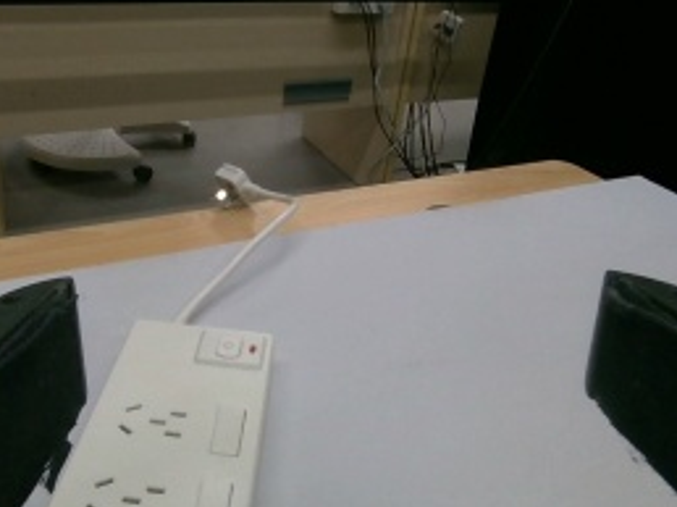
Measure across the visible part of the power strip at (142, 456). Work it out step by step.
Actual size ≈ 8.5 cm
Edges: (75, 447), (254, 471)
Size in pixels = √((254 - 75)² + (471 - 447)²) = 181 px
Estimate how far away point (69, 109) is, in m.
1.377
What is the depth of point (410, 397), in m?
0.341
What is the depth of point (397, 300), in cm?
42.2
